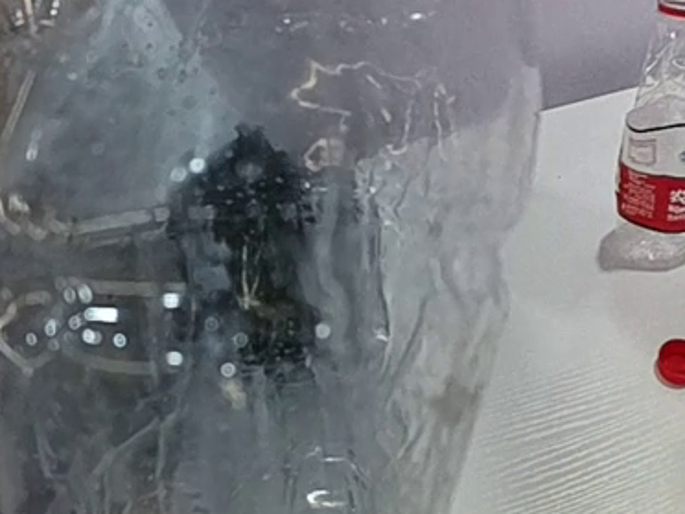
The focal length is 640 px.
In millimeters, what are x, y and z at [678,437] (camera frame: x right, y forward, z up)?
(224, 369, -116)

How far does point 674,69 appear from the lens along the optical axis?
0.38m

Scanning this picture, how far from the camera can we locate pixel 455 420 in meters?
0.42

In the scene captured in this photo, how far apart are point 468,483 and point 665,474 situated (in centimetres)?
13.0

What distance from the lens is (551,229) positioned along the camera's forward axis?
1.782ft

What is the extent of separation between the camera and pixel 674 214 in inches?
17.16

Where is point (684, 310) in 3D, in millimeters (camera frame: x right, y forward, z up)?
(262, 439, -40)

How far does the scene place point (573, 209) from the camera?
1.813ft

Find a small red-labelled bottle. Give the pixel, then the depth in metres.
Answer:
(663, 137), 0.406 metres

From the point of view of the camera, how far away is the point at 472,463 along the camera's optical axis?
402 mm

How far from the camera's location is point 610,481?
36.3cm

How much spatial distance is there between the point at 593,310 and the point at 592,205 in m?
0.12

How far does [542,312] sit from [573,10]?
370 millimetres

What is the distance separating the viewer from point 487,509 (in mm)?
375

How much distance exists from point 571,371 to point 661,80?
21.1 centimetres
